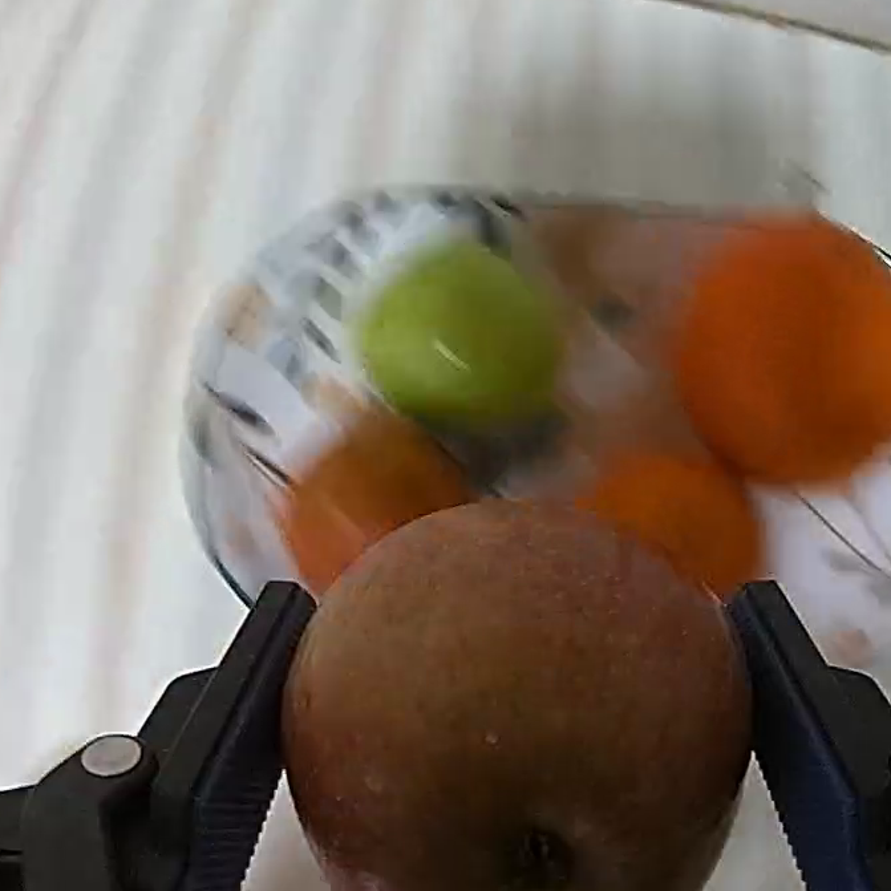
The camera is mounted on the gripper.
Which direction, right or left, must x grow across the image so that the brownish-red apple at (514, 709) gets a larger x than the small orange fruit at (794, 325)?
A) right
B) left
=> B) left
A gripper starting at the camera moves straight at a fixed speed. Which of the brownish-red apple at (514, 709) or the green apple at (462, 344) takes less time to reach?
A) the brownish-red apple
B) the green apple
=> A) the brownish-red apple
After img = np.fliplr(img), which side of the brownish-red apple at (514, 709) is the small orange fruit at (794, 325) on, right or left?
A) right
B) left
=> B) left
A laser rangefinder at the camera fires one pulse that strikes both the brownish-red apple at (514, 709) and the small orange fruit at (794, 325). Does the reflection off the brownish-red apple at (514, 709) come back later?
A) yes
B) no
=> B) no
